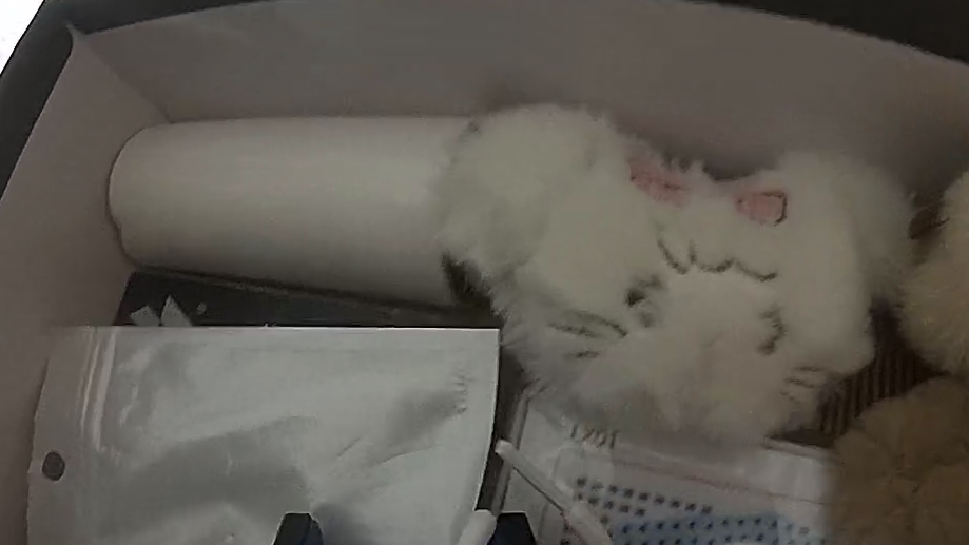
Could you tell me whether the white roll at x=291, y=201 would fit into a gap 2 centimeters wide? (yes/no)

no

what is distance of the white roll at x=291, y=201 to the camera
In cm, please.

14.0 centimeters

